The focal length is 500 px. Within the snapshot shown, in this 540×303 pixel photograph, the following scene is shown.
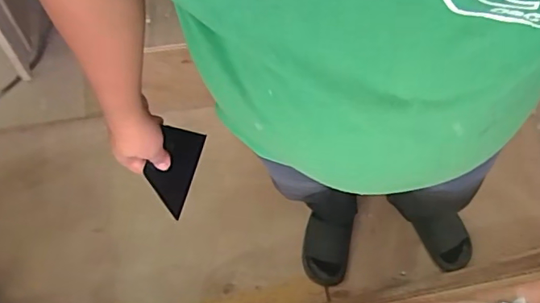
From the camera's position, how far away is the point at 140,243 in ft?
4.410

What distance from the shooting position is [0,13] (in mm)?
1272

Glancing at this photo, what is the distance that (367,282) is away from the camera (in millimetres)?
1262

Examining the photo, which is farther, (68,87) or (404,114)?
(68,87)

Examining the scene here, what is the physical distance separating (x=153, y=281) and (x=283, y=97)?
1.071m

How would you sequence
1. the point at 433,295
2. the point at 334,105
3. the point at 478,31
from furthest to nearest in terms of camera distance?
the point at 433,295 → the point at 334,105 → the point at 478,31

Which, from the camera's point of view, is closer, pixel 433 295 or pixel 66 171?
pixel 433 295

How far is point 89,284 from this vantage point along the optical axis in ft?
4.310

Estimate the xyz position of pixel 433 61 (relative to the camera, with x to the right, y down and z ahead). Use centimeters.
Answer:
(9.8, -5.4, 29.0)

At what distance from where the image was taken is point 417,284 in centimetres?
124.6

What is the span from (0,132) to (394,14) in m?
1.412

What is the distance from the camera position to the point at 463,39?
10.92 inches

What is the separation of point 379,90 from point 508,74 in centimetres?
8.6

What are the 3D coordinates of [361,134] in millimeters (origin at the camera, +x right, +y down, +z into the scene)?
(63, -11, 341)

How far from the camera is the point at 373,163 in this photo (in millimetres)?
368

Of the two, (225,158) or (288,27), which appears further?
(225,158)

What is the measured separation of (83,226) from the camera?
4.453ft

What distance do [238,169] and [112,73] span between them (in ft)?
2.710

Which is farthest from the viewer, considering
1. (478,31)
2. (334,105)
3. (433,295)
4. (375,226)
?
(375,226)

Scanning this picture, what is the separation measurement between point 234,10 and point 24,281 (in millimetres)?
1245

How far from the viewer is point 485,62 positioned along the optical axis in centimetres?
29.4

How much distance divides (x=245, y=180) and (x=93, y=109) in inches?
17.91

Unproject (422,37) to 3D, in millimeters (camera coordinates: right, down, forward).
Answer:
(87, -65, 277)
